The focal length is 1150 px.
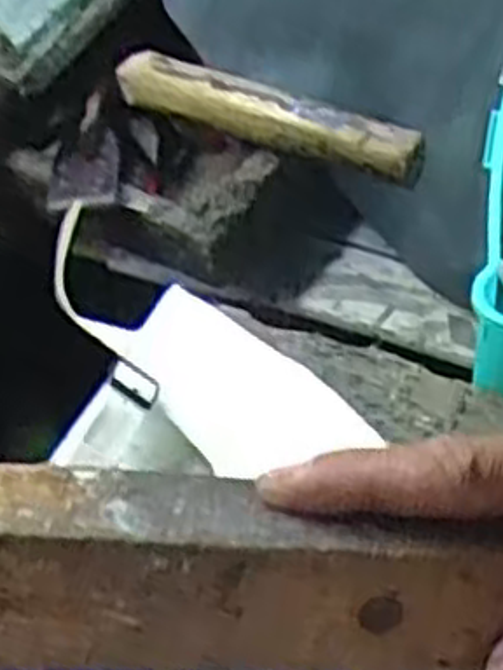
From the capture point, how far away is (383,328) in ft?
2.446

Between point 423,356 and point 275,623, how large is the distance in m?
0.473

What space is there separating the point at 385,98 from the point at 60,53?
8.15 inches

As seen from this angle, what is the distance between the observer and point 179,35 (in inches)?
29.91

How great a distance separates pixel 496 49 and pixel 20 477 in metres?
0.559

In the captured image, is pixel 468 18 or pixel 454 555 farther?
pixel 468 18

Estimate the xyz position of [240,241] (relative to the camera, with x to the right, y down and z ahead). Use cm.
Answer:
(-0.6, -6.0, 76.1)

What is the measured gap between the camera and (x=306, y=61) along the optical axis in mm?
756

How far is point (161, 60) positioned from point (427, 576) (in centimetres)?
52.1

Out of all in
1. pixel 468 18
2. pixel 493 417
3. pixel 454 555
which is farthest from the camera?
pixel 468 18

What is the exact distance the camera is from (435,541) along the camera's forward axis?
0.292 meters

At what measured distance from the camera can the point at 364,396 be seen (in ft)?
2.009

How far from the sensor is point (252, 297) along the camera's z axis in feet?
2.484

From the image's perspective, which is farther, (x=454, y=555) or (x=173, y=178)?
(x=173, y=178)

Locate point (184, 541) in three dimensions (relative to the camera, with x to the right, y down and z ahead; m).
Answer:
(-0.016, 0.049, 0.269)

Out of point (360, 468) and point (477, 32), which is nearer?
point (360, 468)

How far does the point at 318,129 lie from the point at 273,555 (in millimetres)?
469

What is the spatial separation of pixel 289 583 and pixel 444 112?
0.538m

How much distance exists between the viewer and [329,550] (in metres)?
0.278

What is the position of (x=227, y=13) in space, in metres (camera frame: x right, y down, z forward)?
(-0.013, -0.199, 0.747)

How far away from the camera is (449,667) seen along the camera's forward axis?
302 mm

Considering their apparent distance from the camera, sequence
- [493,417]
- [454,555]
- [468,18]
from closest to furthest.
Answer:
[454,555], [493,417], [468,18]

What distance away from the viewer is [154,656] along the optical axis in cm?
27.7
